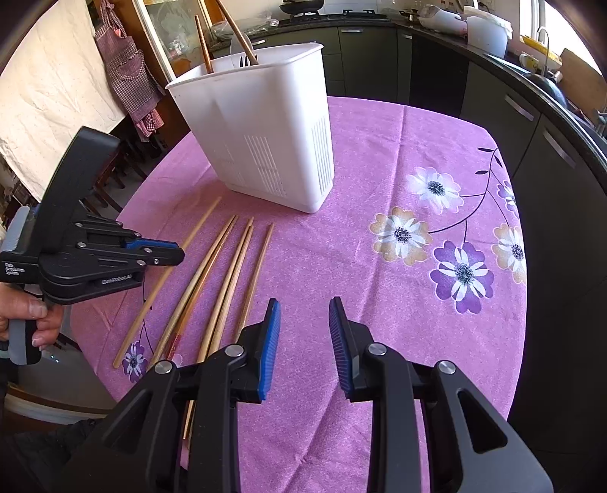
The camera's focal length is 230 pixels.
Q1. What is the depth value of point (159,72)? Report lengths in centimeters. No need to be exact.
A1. 78

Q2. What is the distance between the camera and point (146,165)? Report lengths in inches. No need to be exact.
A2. 72

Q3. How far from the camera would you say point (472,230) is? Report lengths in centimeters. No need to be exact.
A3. 20

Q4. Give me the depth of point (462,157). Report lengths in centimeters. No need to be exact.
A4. 25

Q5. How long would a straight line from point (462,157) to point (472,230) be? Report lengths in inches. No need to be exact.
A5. 5

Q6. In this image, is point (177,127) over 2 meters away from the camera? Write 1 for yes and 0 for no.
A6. 0

